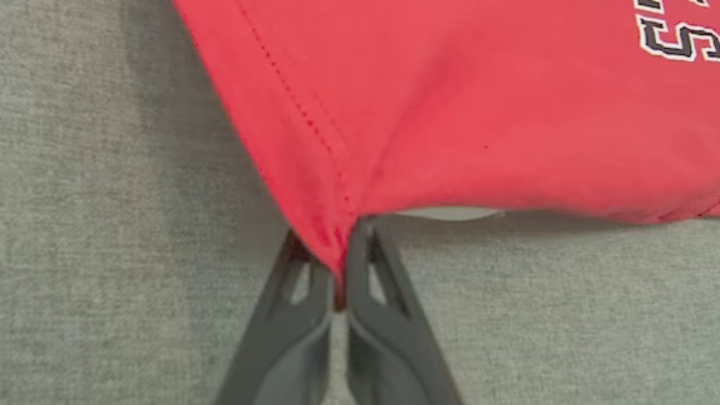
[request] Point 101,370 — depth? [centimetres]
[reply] 12.2 cm
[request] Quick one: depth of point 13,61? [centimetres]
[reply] 13.1 cm
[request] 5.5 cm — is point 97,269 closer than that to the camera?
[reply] no
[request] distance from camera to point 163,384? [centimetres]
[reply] 12.8 cm
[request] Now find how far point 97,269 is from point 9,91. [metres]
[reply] 0.044 m
